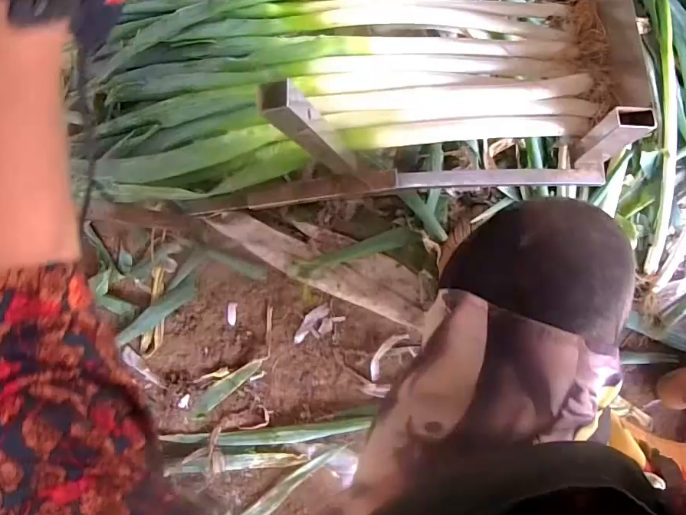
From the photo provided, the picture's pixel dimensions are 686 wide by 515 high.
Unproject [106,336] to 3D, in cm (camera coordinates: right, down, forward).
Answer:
(-11.5, 3.4, 20.4)

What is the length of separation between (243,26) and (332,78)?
155mm

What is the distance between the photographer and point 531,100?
19.56 inches

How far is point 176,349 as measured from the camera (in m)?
0.85

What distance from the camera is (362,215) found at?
771 mm

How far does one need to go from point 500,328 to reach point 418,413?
92 mm

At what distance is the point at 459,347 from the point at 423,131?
30.0 cm

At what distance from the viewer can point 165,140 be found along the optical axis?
22.95 inches

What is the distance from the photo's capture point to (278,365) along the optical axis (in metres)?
0.80

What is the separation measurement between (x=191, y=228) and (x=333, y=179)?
36.5cm

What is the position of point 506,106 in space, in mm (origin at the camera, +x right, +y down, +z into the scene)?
(183, -180, 508)

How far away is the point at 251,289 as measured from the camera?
81.7 centimetres

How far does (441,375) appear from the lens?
32.8cm

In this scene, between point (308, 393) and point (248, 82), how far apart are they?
0.51 metres

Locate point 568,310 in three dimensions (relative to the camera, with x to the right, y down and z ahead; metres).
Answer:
(0.144, 0.033, 0.276)

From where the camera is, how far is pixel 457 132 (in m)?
0.53

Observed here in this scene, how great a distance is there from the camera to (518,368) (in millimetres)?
297
